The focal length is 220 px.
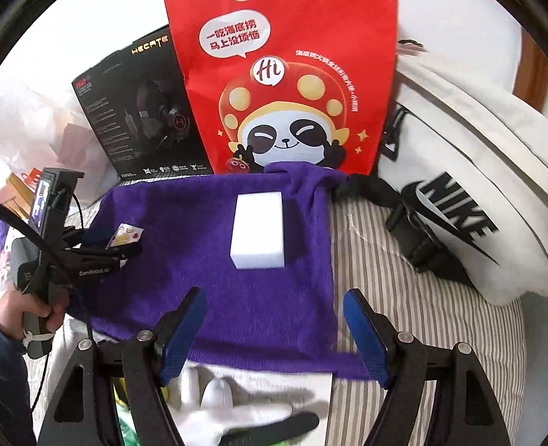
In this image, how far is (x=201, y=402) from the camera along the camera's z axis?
145 mm

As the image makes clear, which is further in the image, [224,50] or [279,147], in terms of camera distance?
[279,147]

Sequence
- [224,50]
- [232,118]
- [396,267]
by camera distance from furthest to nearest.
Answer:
[232,118], [396,267], [224,50]

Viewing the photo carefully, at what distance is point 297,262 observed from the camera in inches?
8.87

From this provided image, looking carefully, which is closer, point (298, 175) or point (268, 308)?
point (268, 308)

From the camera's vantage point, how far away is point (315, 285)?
0.191m

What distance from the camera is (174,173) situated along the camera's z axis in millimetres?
339

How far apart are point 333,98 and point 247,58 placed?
0.099 meters

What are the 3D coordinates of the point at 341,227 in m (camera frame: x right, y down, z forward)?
(0.080, 0.005, 0.256)

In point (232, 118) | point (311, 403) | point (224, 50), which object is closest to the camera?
point (311, 403)

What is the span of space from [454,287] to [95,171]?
0.587m

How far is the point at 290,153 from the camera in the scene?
10.42 inches

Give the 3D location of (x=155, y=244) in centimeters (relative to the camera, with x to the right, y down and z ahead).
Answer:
(-15.2, 2.6, 25.7)

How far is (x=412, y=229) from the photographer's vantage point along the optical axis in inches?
8.11

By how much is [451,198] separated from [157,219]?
0.357 meters

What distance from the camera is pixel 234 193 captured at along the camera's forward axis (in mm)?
275

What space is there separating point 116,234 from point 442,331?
43.9 cm

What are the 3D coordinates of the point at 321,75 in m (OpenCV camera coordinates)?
(0.047, -0.149, 0.186)

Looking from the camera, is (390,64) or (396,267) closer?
(390,64)

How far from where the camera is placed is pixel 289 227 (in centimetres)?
25.1

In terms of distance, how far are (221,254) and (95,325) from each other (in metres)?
0.173

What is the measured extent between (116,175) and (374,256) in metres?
0.460

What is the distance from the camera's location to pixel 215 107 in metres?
0.235
